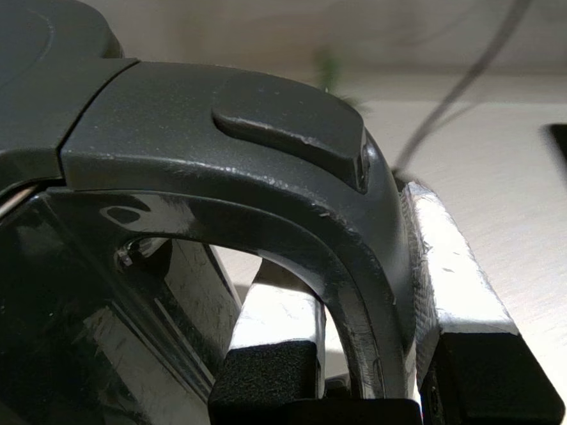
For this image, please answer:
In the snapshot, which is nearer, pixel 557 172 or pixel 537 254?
pixel 537 254

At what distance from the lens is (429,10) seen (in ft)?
1.572

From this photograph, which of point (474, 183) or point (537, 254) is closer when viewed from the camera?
point (537, 254)

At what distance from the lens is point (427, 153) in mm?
510

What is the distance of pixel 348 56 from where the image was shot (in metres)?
0.531

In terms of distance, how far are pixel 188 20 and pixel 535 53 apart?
0.435 meters

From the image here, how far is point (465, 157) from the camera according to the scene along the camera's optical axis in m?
0.500

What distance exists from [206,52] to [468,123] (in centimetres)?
35.7

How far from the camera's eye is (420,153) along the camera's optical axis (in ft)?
1.674

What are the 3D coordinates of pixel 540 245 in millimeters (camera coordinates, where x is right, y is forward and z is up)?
(264, 400, -34)

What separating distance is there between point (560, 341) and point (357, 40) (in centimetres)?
40.2

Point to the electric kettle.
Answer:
[9, 178]

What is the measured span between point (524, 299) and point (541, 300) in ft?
0.051

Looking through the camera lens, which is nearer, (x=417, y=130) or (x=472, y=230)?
(x=472, y=230)

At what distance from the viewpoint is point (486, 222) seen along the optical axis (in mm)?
428

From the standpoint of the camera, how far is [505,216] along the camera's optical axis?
431 mm

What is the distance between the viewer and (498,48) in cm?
50.1

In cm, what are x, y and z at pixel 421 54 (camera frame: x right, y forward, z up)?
(17.7, 51.8, 20.2)
